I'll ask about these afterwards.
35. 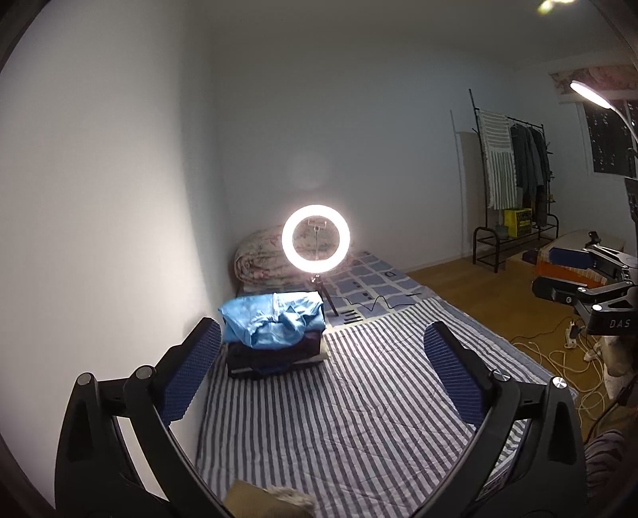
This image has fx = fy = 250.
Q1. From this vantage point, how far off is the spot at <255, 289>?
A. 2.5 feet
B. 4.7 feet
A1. B. 4.7 feet

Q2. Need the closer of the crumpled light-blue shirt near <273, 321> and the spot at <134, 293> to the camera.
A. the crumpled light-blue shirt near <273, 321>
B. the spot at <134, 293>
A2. B. the spot at <134, 293>

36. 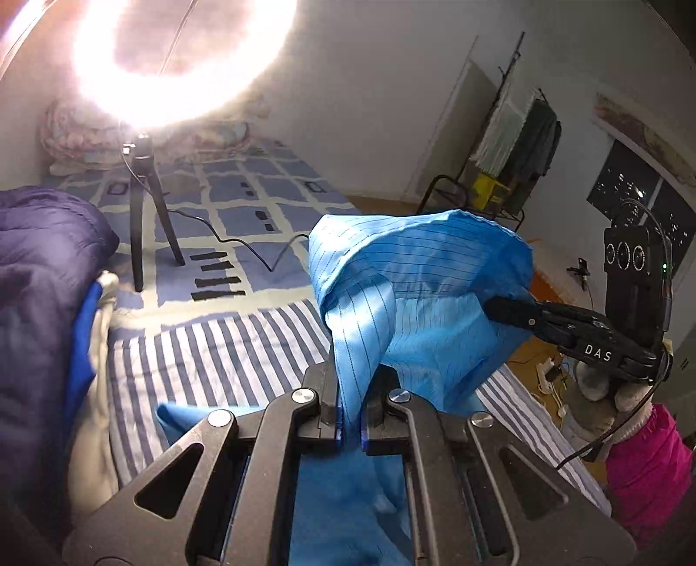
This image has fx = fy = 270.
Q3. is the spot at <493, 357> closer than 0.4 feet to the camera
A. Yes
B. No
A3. B. No

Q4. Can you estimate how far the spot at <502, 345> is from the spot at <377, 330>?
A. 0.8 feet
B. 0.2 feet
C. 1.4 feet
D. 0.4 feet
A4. D. 0.4 feet

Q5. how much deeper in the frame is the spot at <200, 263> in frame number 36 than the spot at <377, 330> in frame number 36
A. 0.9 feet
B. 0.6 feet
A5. A. 0.9 feet

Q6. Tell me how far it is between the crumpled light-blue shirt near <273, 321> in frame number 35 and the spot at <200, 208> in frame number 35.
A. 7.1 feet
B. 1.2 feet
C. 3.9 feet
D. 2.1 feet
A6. D. 2.1 feet

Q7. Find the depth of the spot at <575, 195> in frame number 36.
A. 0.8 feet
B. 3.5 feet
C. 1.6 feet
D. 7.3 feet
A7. D. 7.3 feet

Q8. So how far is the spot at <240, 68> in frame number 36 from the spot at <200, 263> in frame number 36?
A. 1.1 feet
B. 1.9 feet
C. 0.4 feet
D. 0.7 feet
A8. B. 1.9 feet

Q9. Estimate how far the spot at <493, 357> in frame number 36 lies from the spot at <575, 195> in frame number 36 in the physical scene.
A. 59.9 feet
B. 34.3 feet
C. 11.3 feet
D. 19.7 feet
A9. C. 11.3 feet

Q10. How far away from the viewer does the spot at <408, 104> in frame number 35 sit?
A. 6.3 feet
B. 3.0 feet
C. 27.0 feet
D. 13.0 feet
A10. A. 6.3 feet

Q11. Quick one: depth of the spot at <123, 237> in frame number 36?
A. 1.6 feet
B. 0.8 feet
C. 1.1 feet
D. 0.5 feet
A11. C. 1.1 feet

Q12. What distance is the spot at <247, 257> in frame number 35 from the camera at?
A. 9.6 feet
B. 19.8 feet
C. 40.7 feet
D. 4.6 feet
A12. D. 4.6 feet

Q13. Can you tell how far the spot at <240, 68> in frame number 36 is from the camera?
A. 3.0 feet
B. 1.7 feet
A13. B. 1.7 feet

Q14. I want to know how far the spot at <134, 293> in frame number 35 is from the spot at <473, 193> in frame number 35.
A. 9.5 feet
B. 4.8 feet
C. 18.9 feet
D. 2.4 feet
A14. A. 9.5 feet

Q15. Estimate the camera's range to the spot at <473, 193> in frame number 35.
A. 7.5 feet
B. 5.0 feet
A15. A. 7.5 feet

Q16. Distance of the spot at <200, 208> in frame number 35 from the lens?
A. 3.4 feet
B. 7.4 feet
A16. A. 3.4 feet

